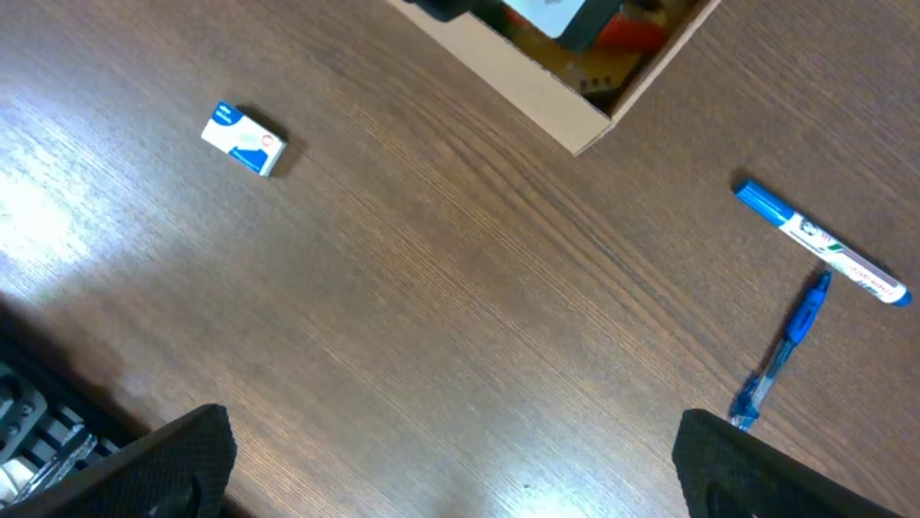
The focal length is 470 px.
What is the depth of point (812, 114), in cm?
32.7
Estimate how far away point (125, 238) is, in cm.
35.6
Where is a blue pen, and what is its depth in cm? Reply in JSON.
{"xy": [784, 353], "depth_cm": 33.0}
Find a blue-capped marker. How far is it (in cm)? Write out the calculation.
Position in the image: (820, 241)
Endpoints: (739, 186), (908, 303)
Size in the image = sqrt((908 - 739)^2 + (303 - 186)^2) = 206 px
True size ≈ 14.0 cm
Depth = focal length * true size / size in the image = 470 * 14.0 / 206 = 31.9 cm
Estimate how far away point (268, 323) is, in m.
0.354
